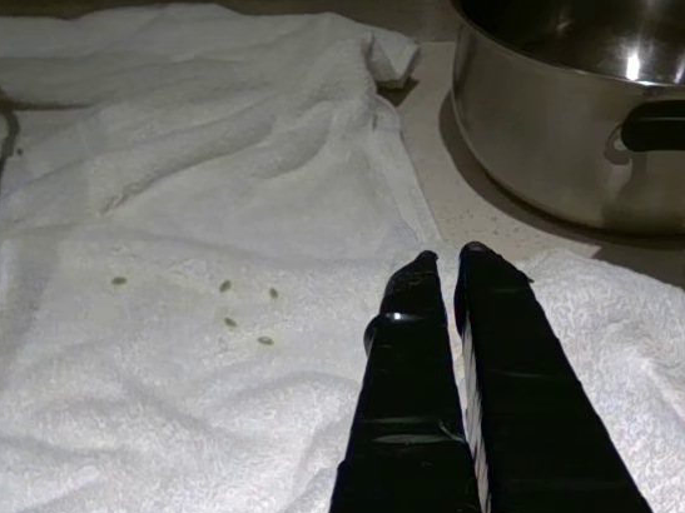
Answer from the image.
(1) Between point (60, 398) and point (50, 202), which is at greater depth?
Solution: point (50, 202)
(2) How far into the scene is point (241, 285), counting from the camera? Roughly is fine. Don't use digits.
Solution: forty-five centimetres
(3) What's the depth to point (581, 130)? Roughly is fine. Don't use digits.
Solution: forty-three centimetres
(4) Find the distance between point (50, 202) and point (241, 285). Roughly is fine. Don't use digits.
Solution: fourteen centimetres
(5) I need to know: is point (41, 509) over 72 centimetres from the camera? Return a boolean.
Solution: false
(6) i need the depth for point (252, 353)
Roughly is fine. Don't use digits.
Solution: forty-one centimetres
